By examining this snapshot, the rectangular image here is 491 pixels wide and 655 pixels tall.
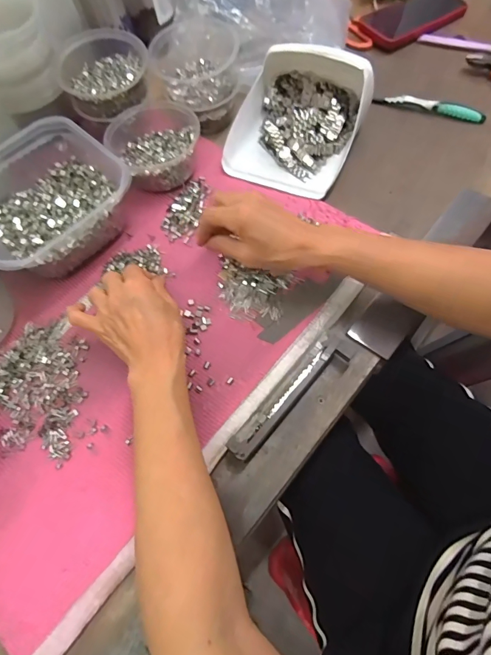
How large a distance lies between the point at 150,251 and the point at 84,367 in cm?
15.4

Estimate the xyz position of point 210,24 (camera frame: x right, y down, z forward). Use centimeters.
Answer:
(-4.8, -41.5, 53.1)

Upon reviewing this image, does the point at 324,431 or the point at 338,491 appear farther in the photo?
the point at 338,491

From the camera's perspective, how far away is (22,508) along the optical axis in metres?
0.356

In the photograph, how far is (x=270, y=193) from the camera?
1.596 feet

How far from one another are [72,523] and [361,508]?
363 millimetres

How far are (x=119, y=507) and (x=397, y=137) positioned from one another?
0.550m

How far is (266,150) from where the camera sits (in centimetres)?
51.6

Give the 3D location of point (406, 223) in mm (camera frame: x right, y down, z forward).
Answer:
(194, -126, 468)

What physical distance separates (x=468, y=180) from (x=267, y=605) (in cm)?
97.6

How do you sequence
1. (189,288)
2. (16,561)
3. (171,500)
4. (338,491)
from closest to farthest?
(171,500) → (16,561) → (189,288) → (338,491)

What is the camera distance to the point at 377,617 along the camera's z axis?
434mm

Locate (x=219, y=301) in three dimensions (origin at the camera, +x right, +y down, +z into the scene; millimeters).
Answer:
(-29, -29, 429)

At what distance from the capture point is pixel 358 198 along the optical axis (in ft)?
1.569

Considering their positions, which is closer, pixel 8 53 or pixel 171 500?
pixel 171 500

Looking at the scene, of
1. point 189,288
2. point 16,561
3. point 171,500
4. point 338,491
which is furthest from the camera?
point 338,491

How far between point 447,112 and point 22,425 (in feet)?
2.111

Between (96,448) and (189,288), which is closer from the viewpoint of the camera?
(96,448)

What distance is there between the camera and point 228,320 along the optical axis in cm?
41.9

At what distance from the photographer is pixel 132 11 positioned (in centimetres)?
66.1

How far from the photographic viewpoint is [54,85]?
1.640 ft

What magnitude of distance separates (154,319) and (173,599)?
21.7 centimetres

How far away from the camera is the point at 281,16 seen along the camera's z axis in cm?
56.8
